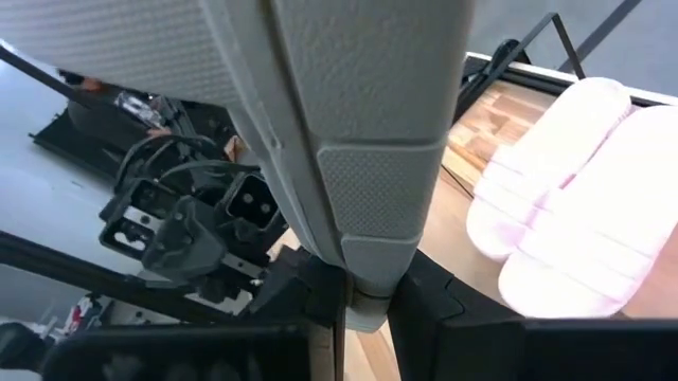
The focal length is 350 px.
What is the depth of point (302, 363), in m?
0.035
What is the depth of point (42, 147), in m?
3.354
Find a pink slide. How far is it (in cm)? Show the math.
Pixel: (533, 167)
Edge pixels: (471, 239), (607, 79)
Apparent span = sqrt((607 - 471)^2 + (239 - 79)^2) = 210 px
Real span ≈ 24.3 cm
Distance from the camera = focal length * real span / apparent span = 350 * 24.3 / 210 = 40.5 cm
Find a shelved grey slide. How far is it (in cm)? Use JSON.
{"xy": [331, 73], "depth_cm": 4.5}
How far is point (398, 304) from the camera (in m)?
0.083
